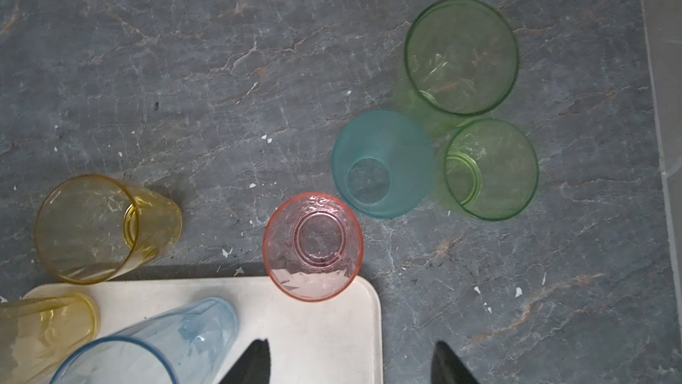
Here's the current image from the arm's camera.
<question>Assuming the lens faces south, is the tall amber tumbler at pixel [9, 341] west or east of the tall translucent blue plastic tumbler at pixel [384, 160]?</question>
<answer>East.</answer>
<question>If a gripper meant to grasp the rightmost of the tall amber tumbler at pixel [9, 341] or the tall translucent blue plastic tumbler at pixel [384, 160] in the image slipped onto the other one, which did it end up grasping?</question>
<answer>The tall amber tumbler.</answer>
